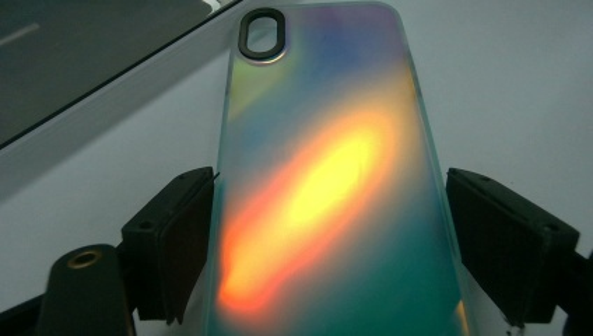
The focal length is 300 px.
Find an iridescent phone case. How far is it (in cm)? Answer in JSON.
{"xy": [332, 256], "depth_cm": 8.0}
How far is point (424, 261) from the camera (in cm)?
8.0
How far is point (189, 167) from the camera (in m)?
0.104
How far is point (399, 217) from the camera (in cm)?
8.4
